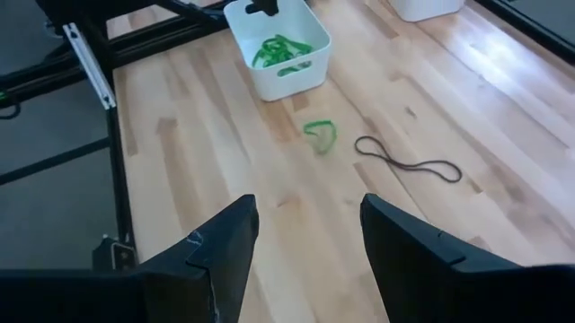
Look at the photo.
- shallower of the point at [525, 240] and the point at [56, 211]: point at [525, 240]
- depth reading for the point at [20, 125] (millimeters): 1743
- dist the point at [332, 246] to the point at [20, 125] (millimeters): 2179
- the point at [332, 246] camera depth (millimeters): 365
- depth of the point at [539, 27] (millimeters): 501
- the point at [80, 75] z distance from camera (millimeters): 571
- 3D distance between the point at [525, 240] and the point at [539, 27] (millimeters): 392
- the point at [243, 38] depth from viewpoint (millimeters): 565
